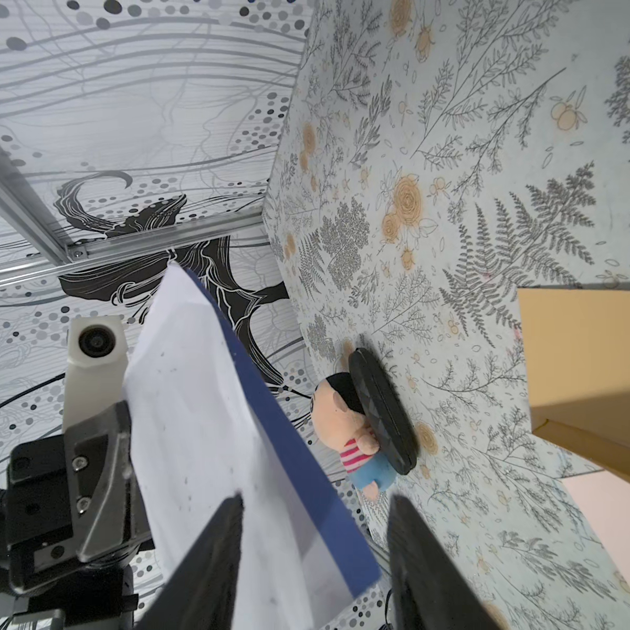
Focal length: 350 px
Question: How far away from the fingertips is the paper at [212, 447]?
(A) 3.1 centimeters
(B) 8.9 centimeters
(C) 6.3 centimeters
(D) 4.4 centimeters
Answer: D

